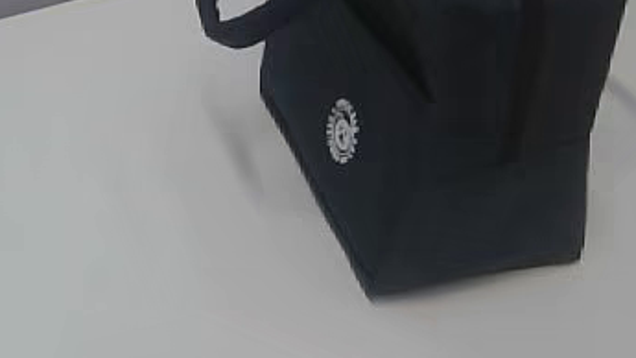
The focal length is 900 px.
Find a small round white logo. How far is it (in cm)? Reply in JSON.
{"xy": [341, 122], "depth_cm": 42.1}
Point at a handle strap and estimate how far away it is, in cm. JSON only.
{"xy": [240, 32], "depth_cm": 42.7}
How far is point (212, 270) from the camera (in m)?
0.479
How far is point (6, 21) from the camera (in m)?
0.642
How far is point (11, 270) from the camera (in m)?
0.491
